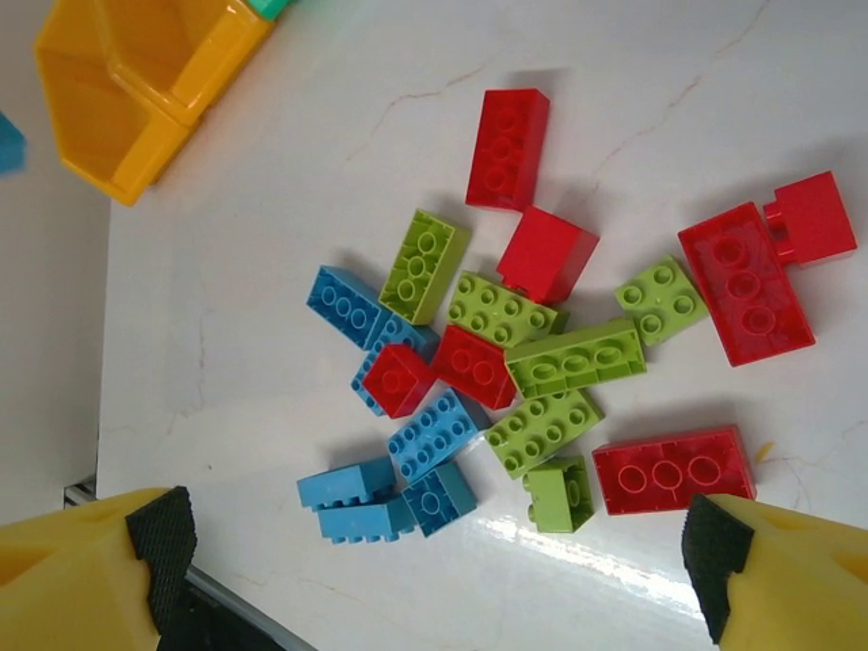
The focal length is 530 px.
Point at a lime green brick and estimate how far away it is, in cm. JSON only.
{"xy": [661, 299], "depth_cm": 24.7}
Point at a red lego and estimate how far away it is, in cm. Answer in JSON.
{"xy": [513, 121], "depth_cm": 29.0}
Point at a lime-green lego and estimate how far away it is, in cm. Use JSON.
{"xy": [436, 243], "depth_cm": 31.7}
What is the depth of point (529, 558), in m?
0.305
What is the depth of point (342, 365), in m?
0.389
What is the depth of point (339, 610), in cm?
39.3
